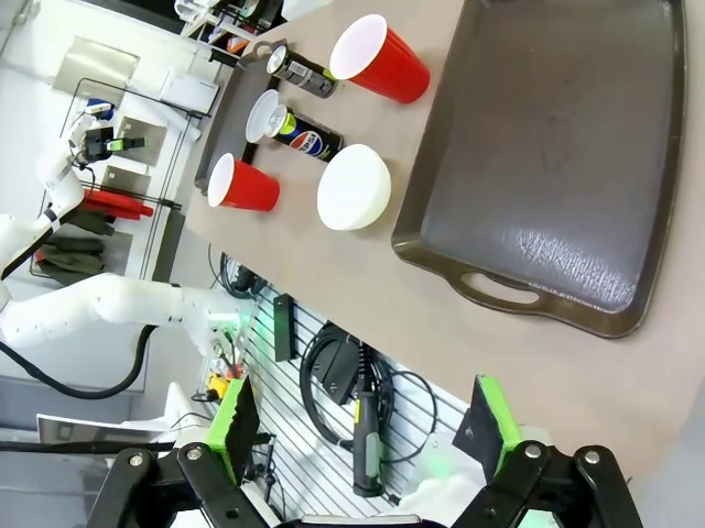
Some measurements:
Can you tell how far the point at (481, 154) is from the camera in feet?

1.3 feet

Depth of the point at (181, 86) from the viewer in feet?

11.5 feet

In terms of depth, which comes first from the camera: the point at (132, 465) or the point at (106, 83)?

the point at (132, 465)

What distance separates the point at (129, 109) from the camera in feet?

11.1 feet

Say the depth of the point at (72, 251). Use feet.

11.2 feet

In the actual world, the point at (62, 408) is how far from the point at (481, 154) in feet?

15.4 feet

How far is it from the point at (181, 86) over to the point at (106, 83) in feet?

2.7 feet

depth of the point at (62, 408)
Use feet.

10.9 feet

